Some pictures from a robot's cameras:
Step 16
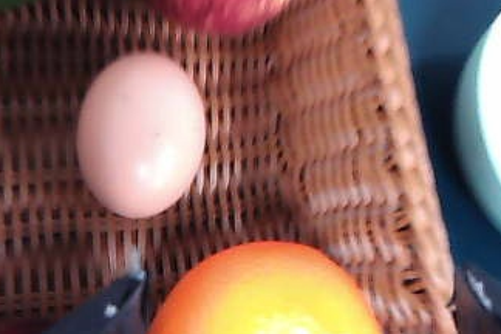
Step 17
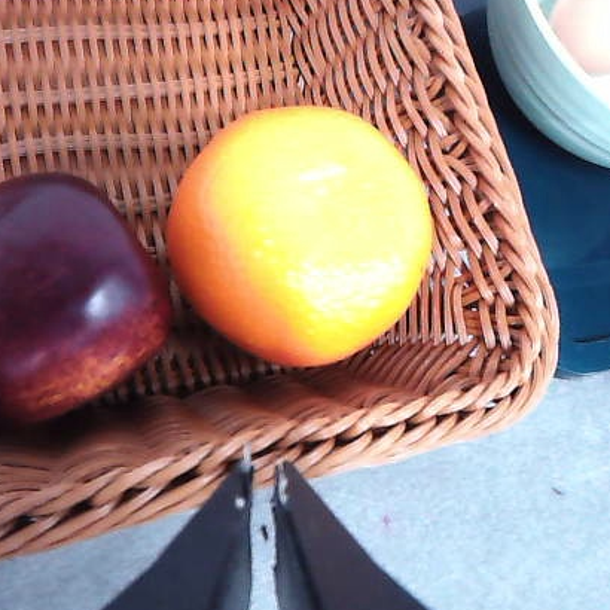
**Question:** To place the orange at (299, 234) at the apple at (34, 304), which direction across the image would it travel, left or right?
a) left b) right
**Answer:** a) left

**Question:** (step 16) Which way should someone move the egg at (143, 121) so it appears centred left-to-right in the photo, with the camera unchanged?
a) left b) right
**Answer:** b) right

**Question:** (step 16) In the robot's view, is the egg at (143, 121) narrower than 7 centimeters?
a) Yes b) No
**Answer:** a) Yes

